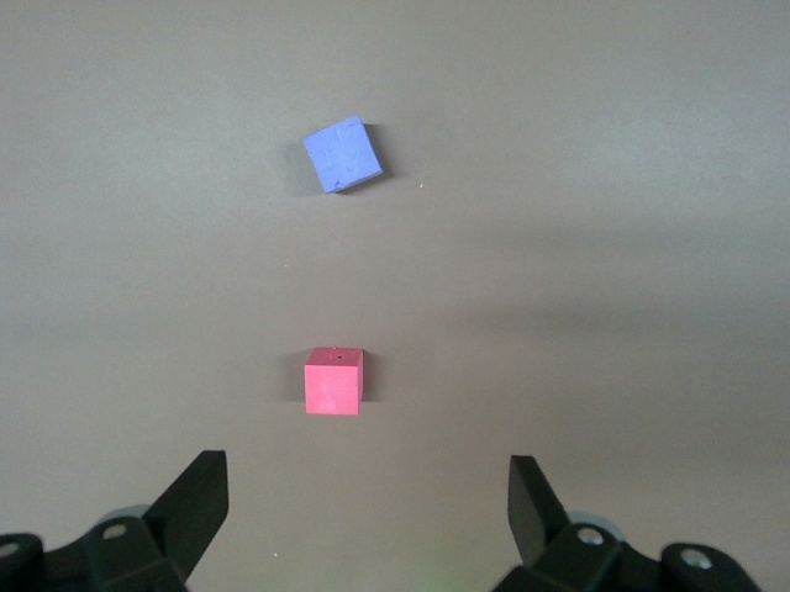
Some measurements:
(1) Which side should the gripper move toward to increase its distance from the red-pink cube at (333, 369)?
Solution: right
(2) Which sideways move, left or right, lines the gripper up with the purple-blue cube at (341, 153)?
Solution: left
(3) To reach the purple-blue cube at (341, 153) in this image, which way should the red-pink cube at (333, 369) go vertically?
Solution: up
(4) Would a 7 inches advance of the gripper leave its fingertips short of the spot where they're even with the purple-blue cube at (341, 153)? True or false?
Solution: true
